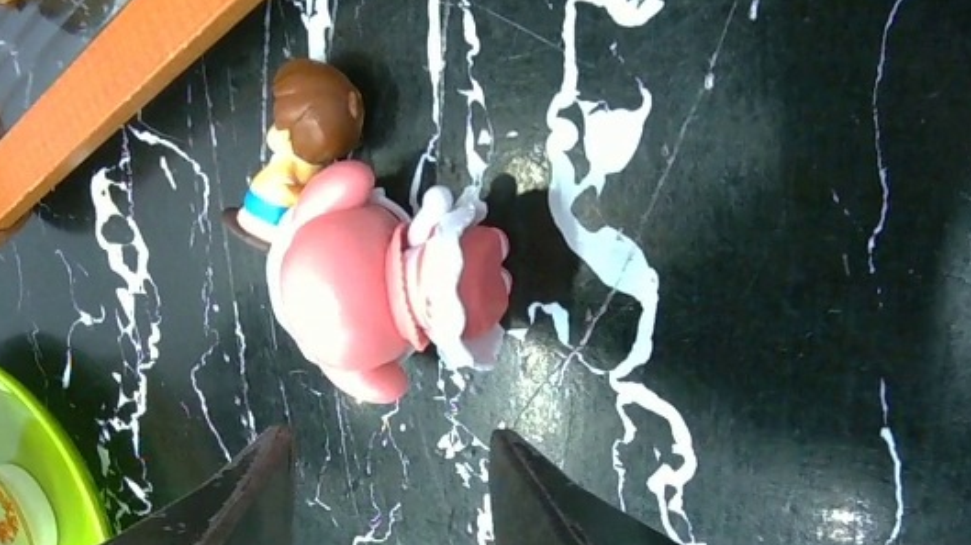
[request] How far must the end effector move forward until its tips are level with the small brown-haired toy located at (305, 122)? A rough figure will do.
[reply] about 0.07 metres
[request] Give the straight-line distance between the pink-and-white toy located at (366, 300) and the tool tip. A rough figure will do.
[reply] about 0.04 metres
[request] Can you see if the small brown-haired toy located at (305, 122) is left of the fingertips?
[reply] yes
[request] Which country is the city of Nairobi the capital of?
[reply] Nairobi is the capital of Kenya.
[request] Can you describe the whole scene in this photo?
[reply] Two toy figures, a larger pink-and-white one and a smaller one with brown hair, lie on a black surface with white veins. Part of an orange object shows at the top left and part of a bright green, rounded object at the left edge. Two dark gripper fingers reach in from the bottom.
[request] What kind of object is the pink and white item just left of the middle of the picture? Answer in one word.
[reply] Toy
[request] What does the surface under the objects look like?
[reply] It is a shiny black surface with white, marble-like veins.
